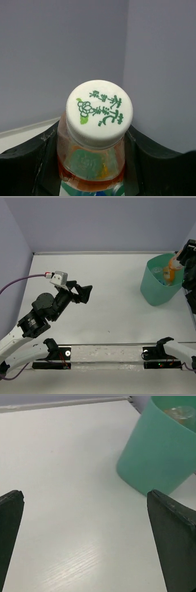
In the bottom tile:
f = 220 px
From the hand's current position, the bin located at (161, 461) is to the right.
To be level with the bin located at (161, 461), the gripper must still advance 28 centimeters.
